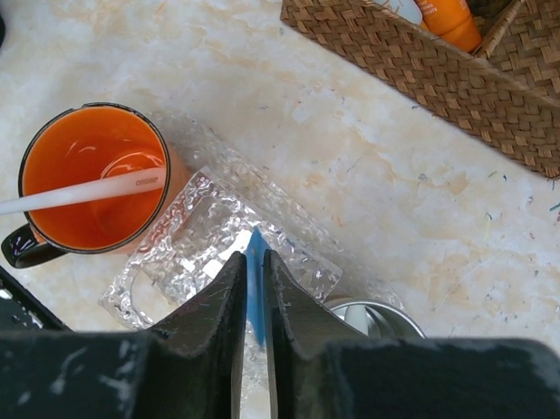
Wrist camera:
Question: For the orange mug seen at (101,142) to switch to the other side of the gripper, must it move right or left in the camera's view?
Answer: right

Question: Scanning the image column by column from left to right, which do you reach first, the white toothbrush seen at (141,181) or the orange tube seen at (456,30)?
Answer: the white toothbrush

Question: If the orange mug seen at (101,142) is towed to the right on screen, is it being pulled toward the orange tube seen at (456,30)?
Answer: yes

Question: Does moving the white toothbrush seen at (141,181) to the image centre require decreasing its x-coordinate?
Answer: no

